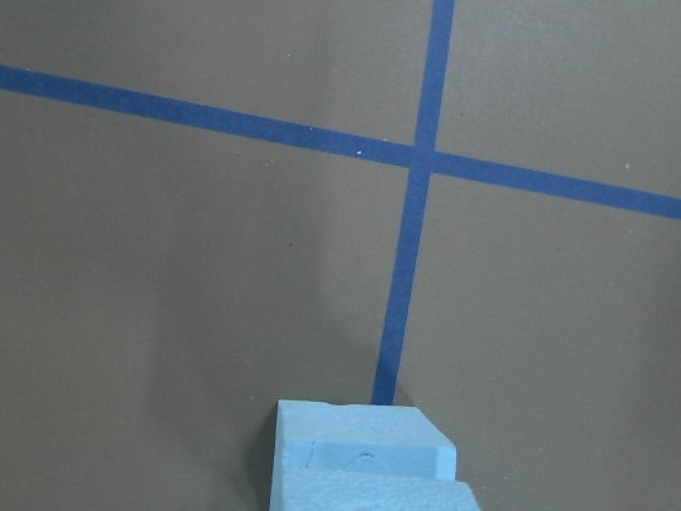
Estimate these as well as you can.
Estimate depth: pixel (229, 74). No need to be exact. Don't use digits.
twenty-five centimetres

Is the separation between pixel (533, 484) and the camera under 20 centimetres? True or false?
false

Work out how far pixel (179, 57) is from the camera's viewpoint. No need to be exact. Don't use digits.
twenty-five centimetres

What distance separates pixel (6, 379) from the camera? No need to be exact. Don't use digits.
twenty-four centimetres

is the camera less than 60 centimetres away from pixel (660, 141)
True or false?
true

